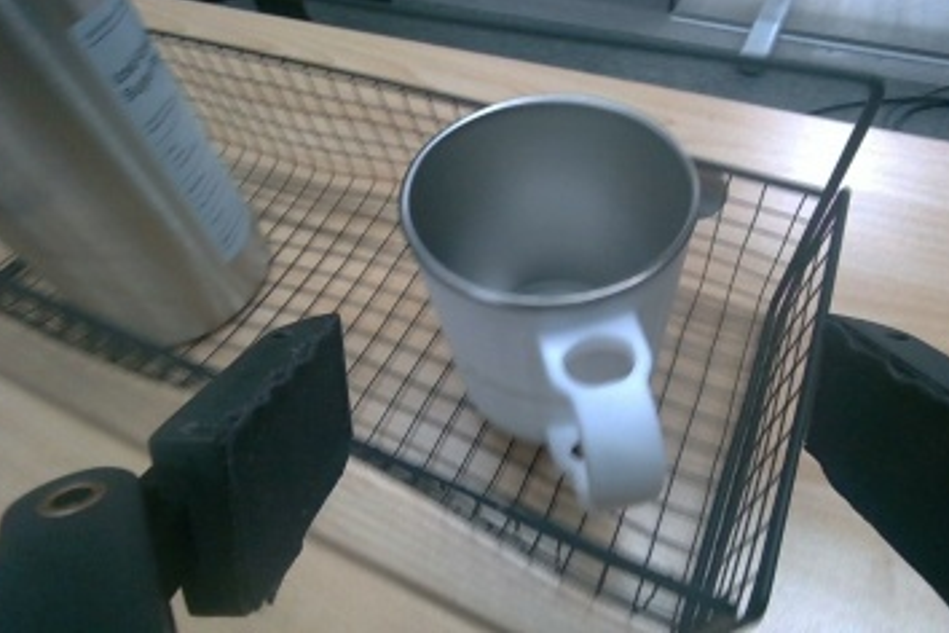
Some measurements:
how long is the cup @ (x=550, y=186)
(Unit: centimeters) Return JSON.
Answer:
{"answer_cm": 12.1}
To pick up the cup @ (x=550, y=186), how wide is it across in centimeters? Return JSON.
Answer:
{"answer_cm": 7.1}
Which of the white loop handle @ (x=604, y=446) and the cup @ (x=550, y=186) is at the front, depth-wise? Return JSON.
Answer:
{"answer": "white loop handle"}
